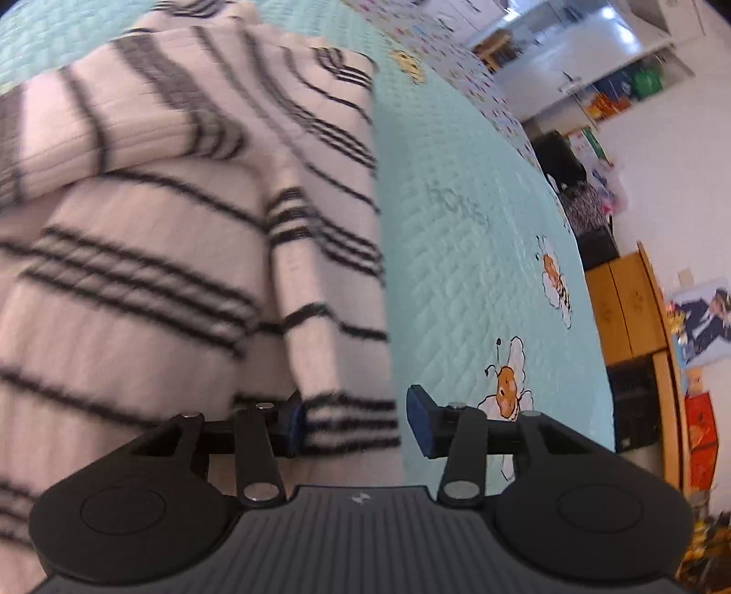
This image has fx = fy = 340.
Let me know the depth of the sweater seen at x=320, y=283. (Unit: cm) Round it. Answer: 15
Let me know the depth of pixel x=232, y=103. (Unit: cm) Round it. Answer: 15
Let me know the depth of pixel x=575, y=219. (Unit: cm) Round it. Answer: 126
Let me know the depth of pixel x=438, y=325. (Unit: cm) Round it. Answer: 25
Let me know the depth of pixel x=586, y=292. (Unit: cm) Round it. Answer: 65
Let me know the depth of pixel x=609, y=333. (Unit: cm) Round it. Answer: 103
